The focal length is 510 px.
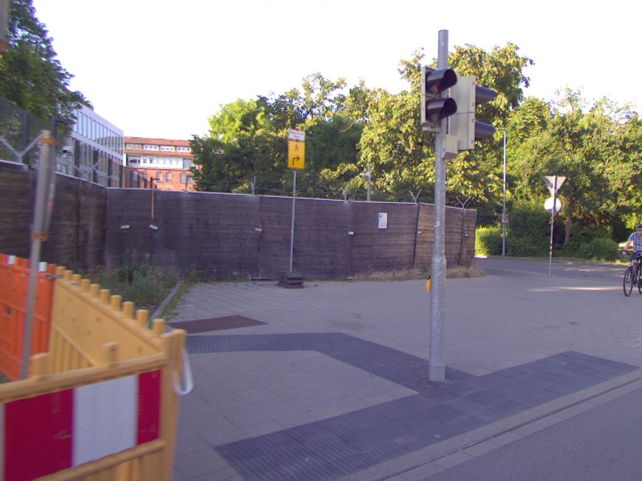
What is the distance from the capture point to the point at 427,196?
681 inches

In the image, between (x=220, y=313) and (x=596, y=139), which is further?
(x=596, y=139)

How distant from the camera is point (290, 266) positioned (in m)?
13.0

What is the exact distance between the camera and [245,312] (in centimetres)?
846

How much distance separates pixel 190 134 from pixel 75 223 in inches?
2556

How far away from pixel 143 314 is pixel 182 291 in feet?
8.93

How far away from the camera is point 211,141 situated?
67.6 metres

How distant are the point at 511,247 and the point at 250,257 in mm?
25933

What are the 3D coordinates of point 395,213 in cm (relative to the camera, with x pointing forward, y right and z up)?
(1482, 220, 78)

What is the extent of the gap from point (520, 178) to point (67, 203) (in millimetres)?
39055

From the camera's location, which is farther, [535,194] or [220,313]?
[535,194]

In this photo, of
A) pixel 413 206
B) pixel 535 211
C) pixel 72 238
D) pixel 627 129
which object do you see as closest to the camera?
pixel 72 238

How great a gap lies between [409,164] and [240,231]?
7696mm

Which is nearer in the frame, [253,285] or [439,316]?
[439,316]

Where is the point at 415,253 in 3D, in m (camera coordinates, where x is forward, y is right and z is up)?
(15.09, 2.85, -0.36)

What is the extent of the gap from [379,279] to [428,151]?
8.55 meters

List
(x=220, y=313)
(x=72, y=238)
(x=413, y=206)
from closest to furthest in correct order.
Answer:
(x=220, y=313) < (x=72, y=238) < (x=413, y=206)

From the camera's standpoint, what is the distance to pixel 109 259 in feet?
38.7

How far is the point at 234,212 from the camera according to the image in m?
12.8

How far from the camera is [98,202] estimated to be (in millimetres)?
10771

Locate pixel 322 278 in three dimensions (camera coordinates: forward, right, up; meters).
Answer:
(13.70, 0.07, -0.99)

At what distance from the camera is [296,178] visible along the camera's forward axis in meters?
20.4

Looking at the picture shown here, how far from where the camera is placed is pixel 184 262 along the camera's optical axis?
12469 millimetres
